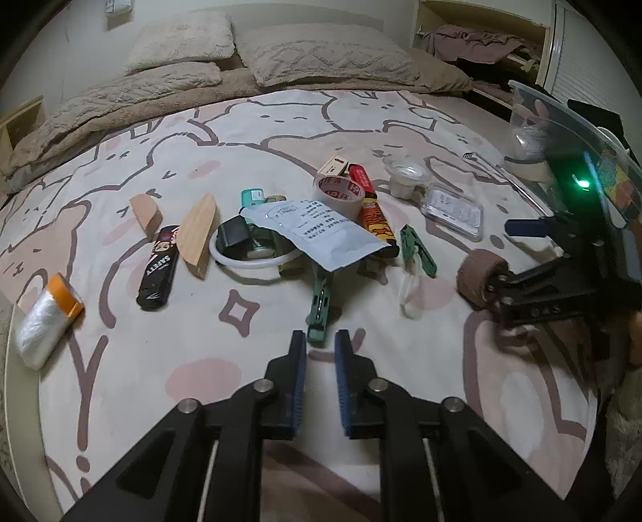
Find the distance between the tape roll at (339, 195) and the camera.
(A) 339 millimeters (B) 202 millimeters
B
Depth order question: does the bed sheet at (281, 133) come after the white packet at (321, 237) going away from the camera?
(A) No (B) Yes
B
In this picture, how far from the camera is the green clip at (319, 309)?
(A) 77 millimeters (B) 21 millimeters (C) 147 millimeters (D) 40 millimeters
C
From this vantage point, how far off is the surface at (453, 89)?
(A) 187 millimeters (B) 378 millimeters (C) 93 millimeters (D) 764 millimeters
D
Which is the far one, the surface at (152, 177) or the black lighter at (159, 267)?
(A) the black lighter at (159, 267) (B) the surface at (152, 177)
B
